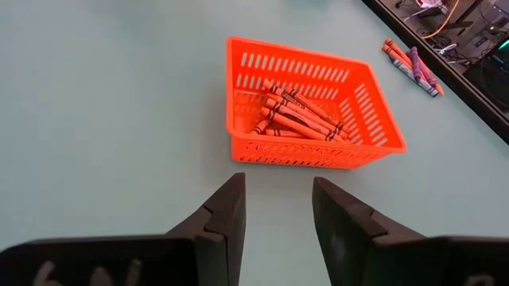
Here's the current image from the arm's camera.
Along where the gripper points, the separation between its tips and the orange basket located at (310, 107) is 169 mm.
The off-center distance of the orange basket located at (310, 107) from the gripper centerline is 44 mm to the right.
